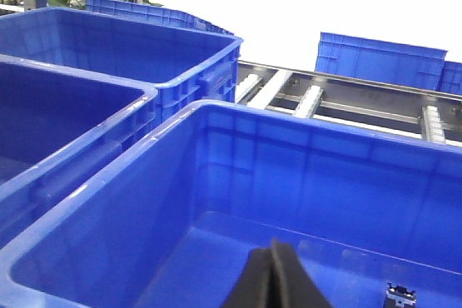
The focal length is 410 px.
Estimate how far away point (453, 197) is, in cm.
42.8
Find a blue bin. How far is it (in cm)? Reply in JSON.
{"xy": [348, 57], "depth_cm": 110.0}
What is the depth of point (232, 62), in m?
0.681
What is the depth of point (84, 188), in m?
0.303
